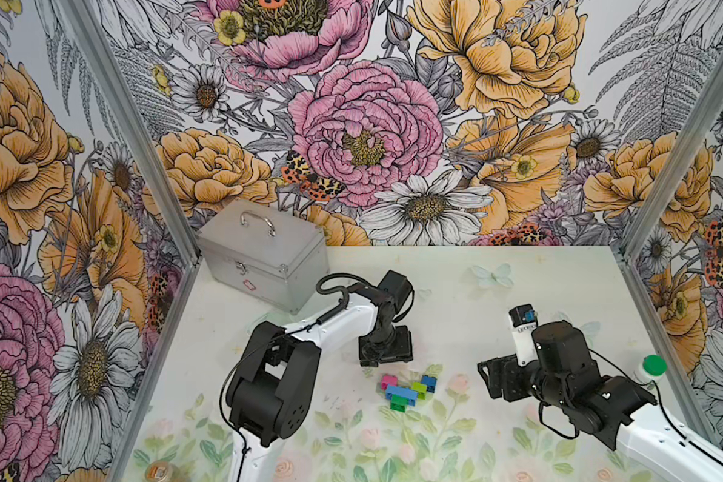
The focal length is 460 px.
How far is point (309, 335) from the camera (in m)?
0.606
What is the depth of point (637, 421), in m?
0.541
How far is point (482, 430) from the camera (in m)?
0.922
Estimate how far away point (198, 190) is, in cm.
112.3
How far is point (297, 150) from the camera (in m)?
1.045
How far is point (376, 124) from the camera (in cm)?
99.5
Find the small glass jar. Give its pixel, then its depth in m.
(164, 479), 0.771 m
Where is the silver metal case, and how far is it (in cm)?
(271, 254), 102.4 cm
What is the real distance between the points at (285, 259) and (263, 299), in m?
0.158
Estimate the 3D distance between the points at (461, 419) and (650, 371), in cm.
38.1
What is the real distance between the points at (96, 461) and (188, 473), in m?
0.184
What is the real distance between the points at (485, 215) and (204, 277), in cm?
73.8
